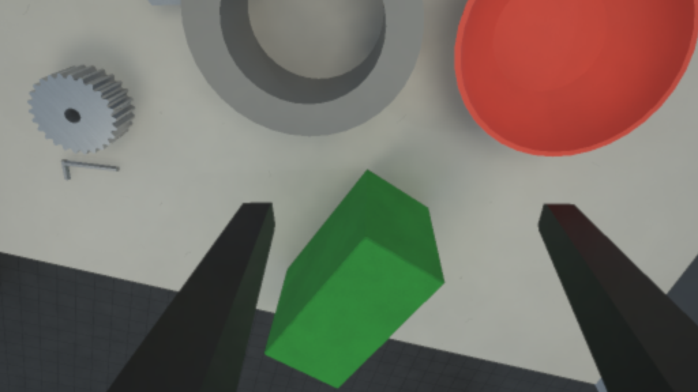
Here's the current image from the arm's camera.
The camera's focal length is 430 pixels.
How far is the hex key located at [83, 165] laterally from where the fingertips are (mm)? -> Maybe 195 mm to the left.
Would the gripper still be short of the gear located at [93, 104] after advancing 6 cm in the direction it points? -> yes
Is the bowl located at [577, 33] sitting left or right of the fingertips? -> Right!
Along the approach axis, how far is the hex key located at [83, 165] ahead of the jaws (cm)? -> About 14.9 cm, forward only.
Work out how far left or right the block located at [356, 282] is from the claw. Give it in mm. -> 17 mm to the left, approximately.
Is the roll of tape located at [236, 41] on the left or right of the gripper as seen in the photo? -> The answer is left.
